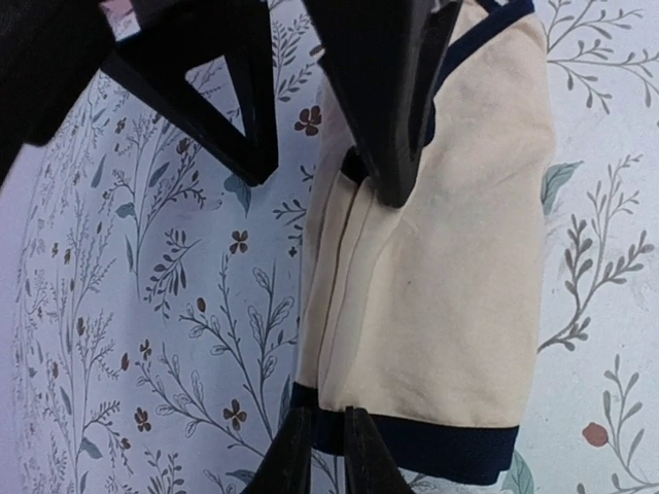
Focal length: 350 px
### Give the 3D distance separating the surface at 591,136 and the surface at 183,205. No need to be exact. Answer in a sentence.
The distance from the surface at 591,136 to the surface at 183,205 is 21 cm.

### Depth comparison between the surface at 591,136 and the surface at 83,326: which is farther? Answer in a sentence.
Of the pair the surface at 591,136 and the surface at 83,326, the one farther out is the surface at 83,326.

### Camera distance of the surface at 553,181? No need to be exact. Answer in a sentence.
The z-distance from the camera to the surface at 553,181 is 11 cm.

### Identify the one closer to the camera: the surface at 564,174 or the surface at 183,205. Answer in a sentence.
In this photo, of the surface at 564,174 and the surface at 183,205, the one closer to the camera is the surface at 564,174.

